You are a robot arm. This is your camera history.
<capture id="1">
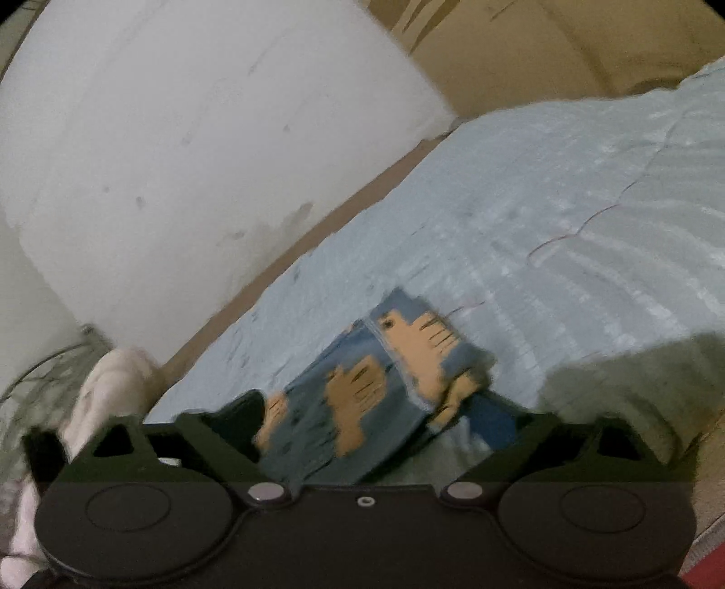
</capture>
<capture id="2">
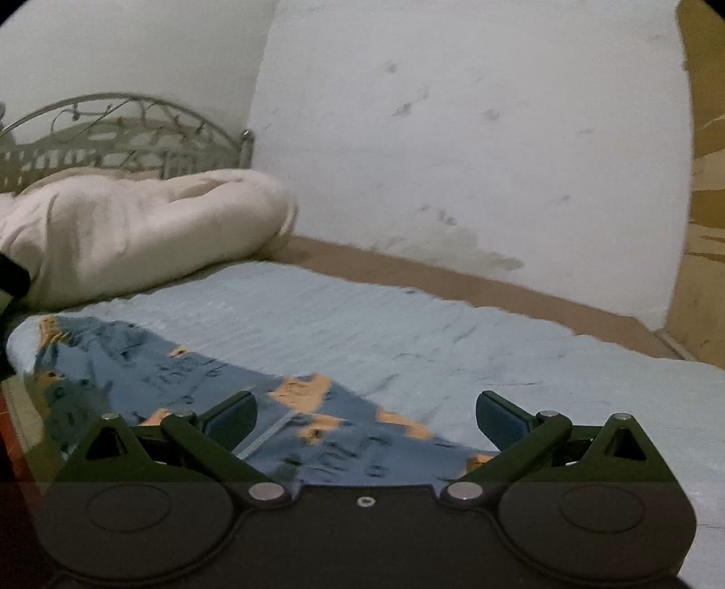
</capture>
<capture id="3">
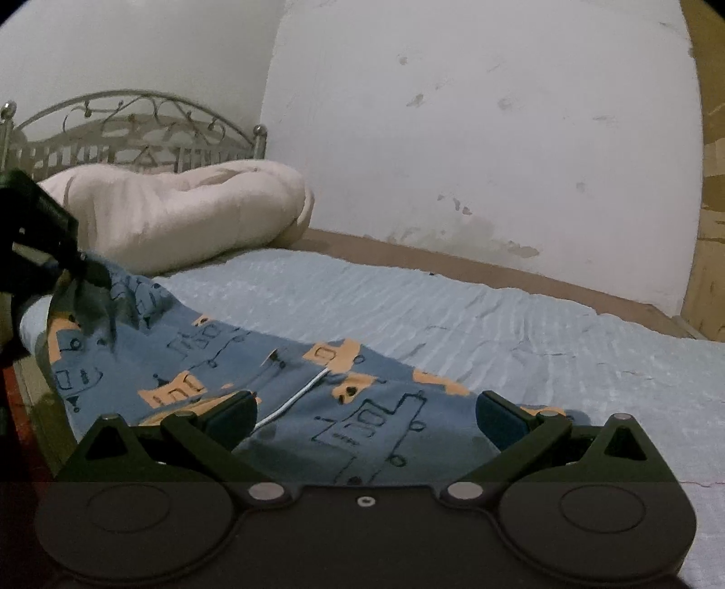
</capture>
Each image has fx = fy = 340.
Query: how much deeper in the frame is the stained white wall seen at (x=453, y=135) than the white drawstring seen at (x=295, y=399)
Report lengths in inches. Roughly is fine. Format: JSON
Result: {"value_in": 44}
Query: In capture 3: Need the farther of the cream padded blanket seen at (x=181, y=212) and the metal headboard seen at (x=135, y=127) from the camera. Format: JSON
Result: {"value": "metal headboard"}
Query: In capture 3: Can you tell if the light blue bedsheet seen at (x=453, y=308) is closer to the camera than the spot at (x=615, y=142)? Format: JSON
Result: {"value": true}
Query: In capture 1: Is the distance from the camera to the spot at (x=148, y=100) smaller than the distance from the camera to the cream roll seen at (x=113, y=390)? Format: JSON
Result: {"value": false}
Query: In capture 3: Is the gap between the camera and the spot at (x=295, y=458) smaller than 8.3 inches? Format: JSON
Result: {"value": true}
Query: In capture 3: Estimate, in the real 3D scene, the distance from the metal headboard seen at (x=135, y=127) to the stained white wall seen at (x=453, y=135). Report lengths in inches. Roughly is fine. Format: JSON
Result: {"value_in": 56}
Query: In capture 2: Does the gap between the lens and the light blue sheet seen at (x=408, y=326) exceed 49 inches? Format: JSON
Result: {"value": false}
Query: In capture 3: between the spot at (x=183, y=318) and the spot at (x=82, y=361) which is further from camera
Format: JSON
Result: {"value": "spot at (x=183, y=318)"}
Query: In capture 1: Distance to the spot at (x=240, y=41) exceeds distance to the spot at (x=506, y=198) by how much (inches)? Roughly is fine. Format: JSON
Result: {"value_in": 32}
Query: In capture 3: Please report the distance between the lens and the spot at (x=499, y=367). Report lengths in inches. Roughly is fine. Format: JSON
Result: {"value_in": 12}
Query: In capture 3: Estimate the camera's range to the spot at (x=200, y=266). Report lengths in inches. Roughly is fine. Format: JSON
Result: {"value_in": 23}
